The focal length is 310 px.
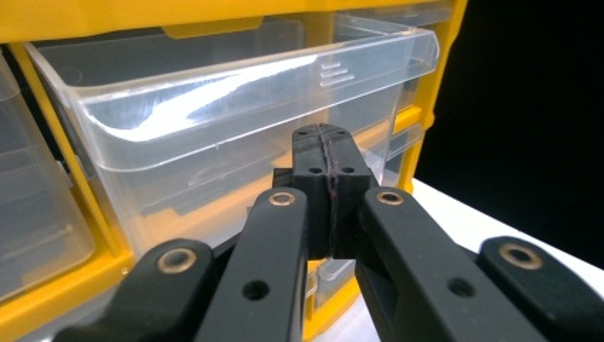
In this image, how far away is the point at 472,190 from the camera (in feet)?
2.095

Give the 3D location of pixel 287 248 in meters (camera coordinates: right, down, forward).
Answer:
(-0.003, 0.016, 0.062)

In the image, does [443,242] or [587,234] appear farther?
[587,234]

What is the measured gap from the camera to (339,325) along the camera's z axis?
32.6 cm

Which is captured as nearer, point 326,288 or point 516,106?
point 326,288

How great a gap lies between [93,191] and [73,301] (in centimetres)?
4.3

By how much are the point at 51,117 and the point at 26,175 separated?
0.021 m

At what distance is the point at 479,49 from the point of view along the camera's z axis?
1.822 feet

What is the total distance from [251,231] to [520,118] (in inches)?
25.01

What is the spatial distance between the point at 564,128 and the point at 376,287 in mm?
607

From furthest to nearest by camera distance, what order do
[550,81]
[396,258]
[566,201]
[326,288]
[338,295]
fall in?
[566,201], [550,81], [338,295], [326,288], [396,258]

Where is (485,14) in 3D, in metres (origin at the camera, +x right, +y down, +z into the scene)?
(0.320, -0.270, 0.530)

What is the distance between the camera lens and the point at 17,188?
10.0cm

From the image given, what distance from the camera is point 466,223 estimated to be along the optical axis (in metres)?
0.459

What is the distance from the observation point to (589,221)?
0.517 meters

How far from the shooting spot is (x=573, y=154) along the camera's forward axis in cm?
50.9

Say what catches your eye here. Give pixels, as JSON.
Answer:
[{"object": "clear plastic drawer", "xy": [235, 120]}]

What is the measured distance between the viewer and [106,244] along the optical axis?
0.127 meters
